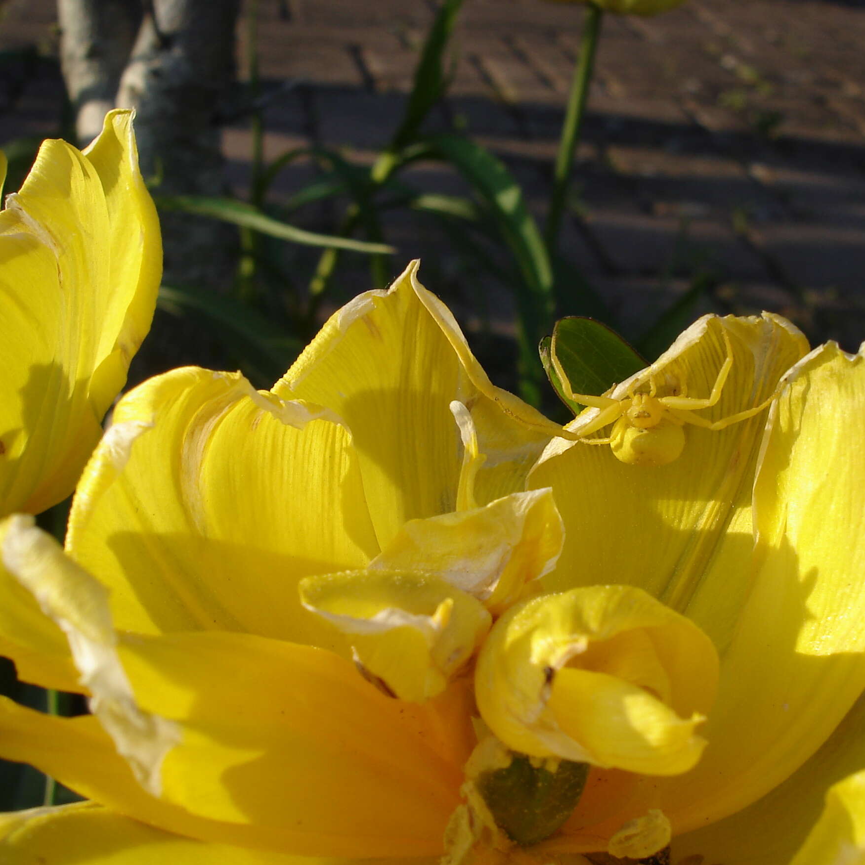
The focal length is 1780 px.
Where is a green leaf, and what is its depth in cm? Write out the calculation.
Pixel: (262, 223)
Endpoints: (157, 197), (393, 251)
Span in the image = √((393 − 157)² + (251 − 197)²) = 242 px
Actual span ≈ 5.2 cm
Depth = focal length × actual span ÷ span in the image = 1780 × 5.2 ÷ 242 = 38.2 cm
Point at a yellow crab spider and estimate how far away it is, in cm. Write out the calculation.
Pixel: (650, 416)
Endpoints: (573, 429), (765, 406)
Span in the image = √((765 − 573)² + (429 − 406)²) = 193 px
Actual span ≈ 2.2 cm
Depth = focal length × actual span ÷ span in the image = 1780 × 2.2 ÷ 193 = 20.3 cm
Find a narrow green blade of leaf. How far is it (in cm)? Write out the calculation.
Pixel: (516, 242)
Endpoints: (475, 143), (539, 404)
Span in the image = √((539 − 475)² + (404 − 143)²) = 269 px
Actual span ≈ 6.5 cm
Depth = focal length × actual span ÷ span in the image = 1780 × 6.5 ÷ 269 = 43.0 cm
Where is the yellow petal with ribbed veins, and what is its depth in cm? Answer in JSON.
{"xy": [821, 564], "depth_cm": 20.1}
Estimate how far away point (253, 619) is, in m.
0.200
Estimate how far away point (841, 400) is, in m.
0.200
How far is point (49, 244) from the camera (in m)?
0.203
